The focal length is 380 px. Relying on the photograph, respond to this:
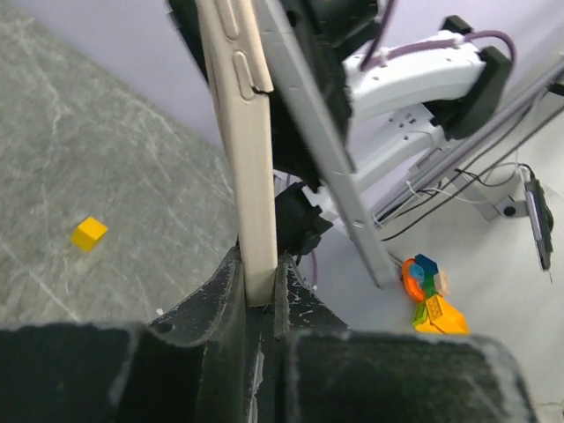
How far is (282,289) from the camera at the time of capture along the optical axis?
10.2 cm

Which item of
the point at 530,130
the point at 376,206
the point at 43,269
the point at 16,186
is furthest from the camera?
the point at 376,206

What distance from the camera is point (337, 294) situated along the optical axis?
2.363 feet

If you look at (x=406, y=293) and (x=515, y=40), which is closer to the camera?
(x=515, y=40)

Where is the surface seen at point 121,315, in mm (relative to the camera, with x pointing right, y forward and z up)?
(-175, 411, -113)

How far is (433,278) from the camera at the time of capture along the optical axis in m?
0.966

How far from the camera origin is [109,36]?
71.1 cm

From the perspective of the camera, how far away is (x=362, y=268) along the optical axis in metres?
0.862

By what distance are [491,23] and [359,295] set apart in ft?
1.901

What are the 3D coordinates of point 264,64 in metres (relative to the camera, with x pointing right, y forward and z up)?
(-0.004, 0.091, 0.035)

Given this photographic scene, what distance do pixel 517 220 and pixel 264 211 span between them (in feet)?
4.010

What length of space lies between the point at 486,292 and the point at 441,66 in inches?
45.12

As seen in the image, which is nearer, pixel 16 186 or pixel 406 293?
pixel 16 186

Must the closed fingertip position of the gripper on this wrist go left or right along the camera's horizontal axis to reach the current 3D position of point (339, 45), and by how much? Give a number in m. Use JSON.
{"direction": "right", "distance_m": 0.051}

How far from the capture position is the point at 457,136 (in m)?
0.484

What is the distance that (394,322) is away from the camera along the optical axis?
79.6 centimetres

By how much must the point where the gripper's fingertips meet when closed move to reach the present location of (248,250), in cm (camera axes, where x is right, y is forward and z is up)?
(-0.4, -3.6, 0.7)

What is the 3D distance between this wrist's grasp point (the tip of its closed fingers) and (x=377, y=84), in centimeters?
27.3

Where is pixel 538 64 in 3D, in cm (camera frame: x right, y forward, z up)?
(51.6, 75.9, 29.5)

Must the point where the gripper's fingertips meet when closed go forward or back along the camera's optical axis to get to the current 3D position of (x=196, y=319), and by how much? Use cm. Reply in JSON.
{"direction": "back", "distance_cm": 6.8}

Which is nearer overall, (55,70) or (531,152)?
(55,70)

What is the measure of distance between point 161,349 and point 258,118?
70 millimetres

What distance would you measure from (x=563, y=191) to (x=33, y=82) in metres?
1.256

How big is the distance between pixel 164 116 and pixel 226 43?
2.308ft

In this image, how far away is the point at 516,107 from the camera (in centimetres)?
70.7

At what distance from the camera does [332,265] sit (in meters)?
0.781

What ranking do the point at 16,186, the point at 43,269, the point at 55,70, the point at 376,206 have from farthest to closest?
the point at 376,206
the point at 55,70
the point at 16,186
the point at 43,269
